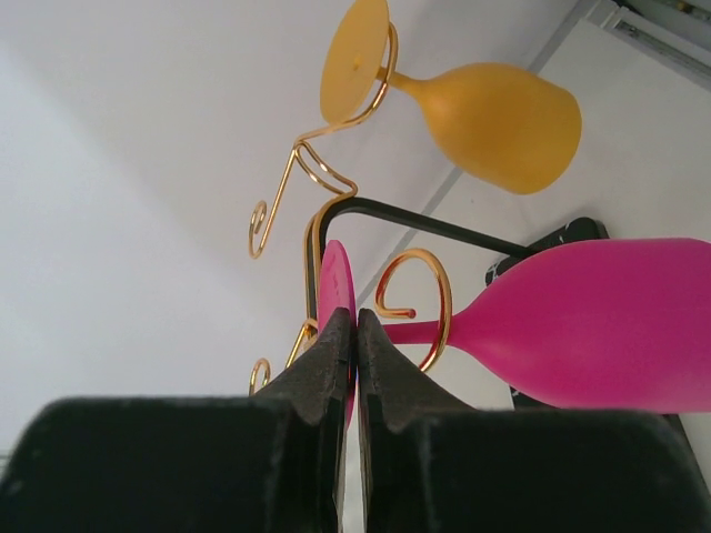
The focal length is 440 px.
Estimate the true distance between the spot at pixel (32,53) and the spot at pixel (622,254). 518 mm.
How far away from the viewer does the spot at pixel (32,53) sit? 410 mm.
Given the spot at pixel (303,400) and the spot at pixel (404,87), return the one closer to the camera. The spot at pixel (303,400).
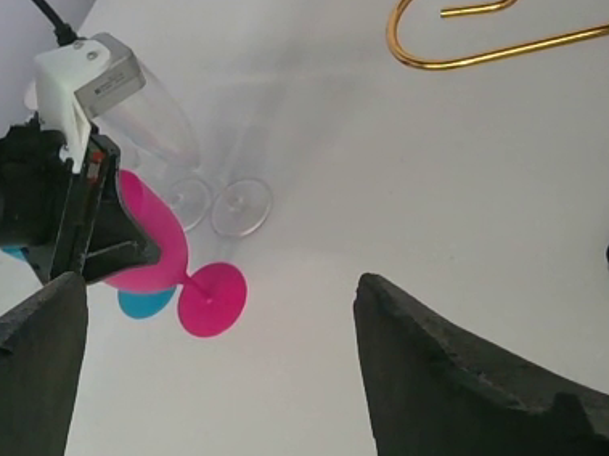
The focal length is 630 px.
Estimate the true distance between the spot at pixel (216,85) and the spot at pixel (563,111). 380 mm.
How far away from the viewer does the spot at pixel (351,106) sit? 631 mm.
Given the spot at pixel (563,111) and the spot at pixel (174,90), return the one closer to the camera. The spot at pixel (563,111).
